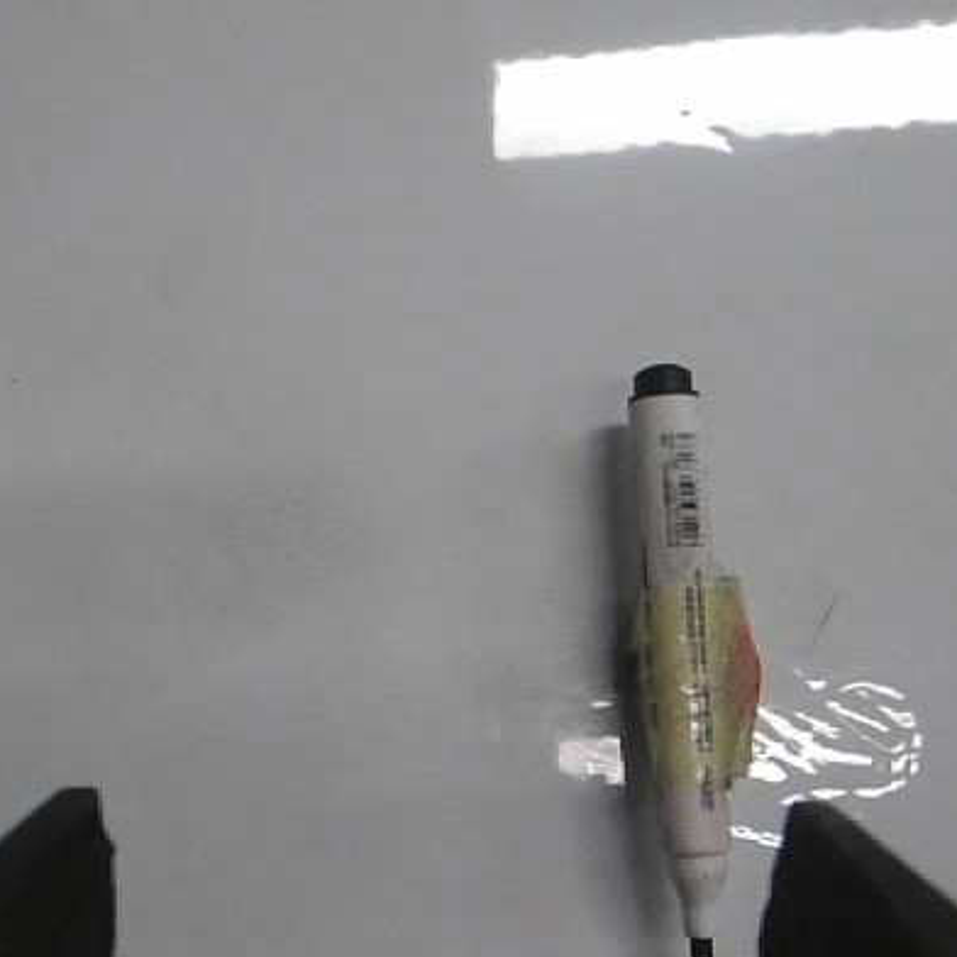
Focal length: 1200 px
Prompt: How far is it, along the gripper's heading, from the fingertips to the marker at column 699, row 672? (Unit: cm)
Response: For the fingertips to be even with the marker at column 699, row 672, the arm must advance 13.2 cm.

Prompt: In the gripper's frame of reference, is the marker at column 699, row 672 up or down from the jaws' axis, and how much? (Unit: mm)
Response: The gripper's vertical error to the marker at column 699, row 672, expressed in its own frame, is 45 mm down.

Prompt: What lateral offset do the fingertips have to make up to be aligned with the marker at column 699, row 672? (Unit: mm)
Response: Relative to the jaws, the side-to-side position of the marker at column 699, row 672 is 57 mm right.

